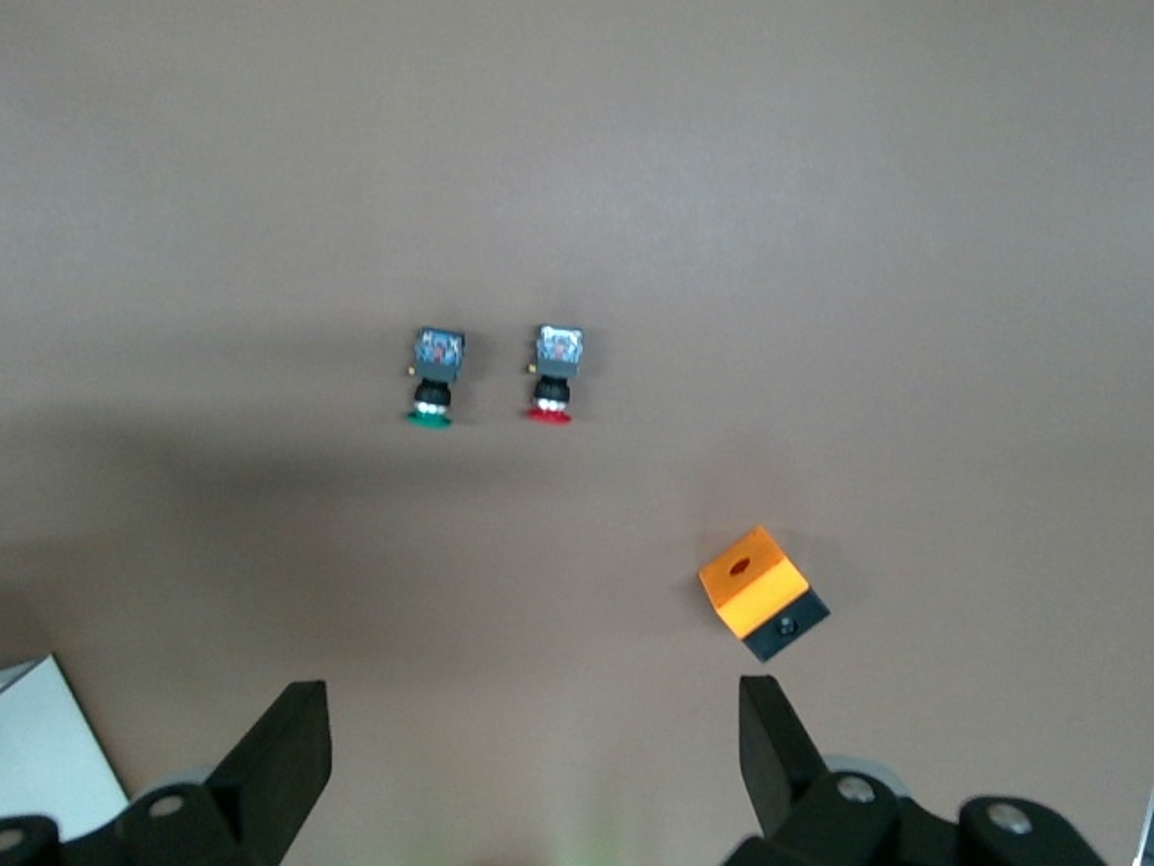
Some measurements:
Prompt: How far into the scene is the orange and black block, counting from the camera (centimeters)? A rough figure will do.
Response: 57 cm

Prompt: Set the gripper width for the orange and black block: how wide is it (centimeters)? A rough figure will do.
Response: 7 cm

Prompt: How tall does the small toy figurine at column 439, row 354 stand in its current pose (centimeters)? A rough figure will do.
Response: 3 cm

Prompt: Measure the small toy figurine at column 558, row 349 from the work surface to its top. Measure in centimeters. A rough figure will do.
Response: 3 cm

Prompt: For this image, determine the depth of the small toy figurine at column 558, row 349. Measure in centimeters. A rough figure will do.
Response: 57 cm

